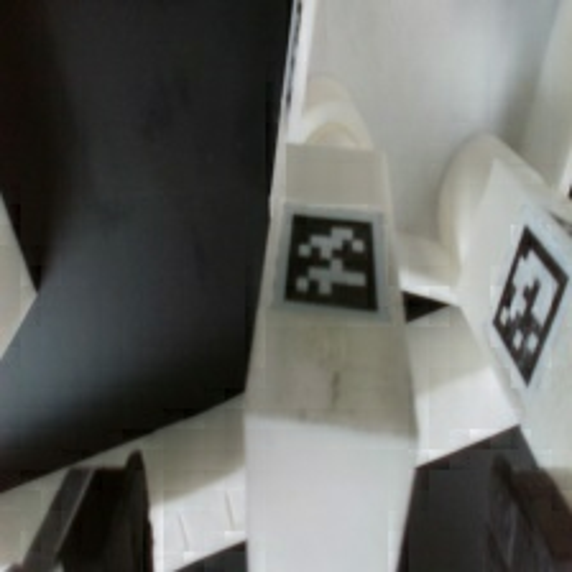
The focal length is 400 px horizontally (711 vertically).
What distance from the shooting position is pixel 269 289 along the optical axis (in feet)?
0.274

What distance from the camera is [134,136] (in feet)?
0.508

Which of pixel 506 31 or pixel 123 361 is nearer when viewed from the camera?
pixel 506 31

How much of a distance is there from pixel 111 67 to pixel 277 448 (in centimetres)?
11.8

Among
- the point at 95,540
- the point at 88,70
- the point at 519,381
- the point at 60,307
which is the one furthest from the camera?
the point at 60,307

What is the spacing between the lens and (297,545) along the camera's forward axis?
0.255 feet

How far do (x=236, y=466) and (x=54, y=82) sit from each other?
4.18 inches

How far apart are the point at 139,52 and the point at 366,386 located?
0.118 meters

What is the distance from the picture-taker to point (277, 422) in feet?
0.218

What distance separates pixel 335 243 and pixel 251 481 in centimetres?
3.6

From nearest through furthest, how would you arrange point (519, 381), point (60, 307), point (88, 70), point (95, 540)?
point (95, 540) < point (519, 381) < point (88, 70) < point (60, 307)

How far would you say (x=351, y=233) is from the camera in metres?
0.093

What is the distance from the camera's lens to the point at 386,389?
0.070 metres

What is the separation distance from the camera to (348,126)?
129 mm

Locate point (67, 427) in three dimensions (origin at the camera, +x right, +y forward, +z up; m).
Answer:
(-0.101, 0.184, -0.037)

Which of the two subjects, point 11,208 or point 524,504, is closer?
point 524,504

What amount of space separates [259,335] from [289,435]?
0.014 metres

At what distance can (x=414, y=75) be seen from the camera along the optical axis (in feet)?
0.508

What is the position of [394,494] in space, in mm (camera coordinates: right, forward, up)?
(18, 70, -21)

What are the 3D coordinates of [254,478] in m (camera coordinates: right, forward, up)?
(-0.006, 0.071, -0.020)

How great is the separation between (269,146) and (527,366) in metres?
0.098

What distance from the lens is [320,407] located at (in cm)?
6.8

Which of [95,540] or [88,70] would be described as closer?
[95,540]
